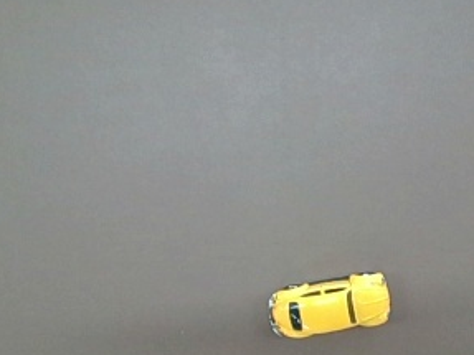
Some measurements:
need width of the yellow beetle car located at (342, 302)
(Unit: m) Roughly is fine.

0.05 metres

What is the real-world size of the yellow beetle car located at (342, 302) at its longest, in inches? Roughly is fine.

4 inches

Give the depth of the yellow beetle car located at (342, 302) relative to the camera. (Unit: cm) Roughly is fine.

57 centimetres

